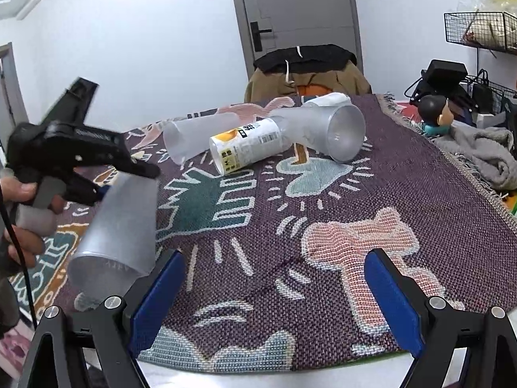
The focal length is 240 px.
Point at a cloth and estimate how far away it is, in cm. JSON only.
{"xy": [264, 86], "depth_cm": 110.4}
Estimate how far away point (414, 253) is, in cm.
19.1
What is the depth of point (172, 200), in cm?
33.9
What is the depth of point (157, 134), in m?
0.62
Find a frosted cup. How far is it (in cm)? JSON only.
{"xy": [334, 131], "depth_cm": 32.6}
